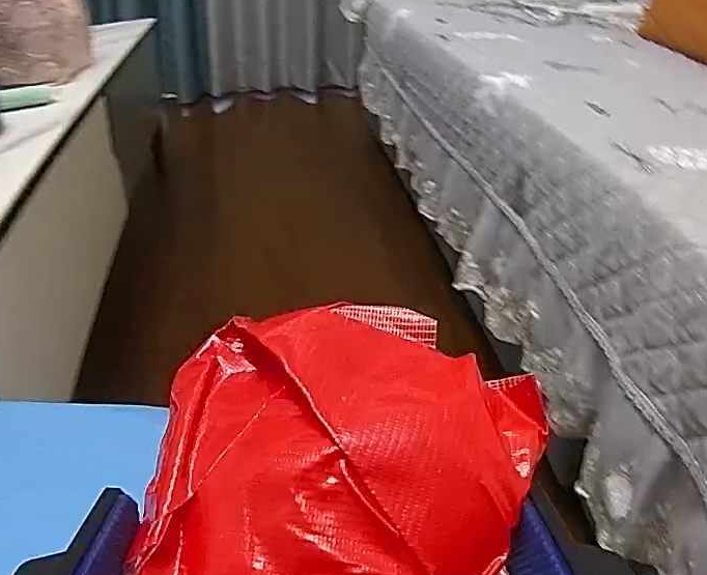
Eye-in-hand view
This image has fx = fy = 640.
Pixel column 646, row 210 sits 49.6 centimetres from the camera.
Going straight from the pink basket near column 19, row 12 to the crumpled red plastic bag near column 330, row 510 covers 92.1 centimetres.
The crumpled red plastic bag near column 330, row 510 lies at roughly 9.8 centimetres from the camera.
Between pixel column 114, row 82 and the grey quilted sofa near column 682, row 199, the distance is 81.4 centimetres.
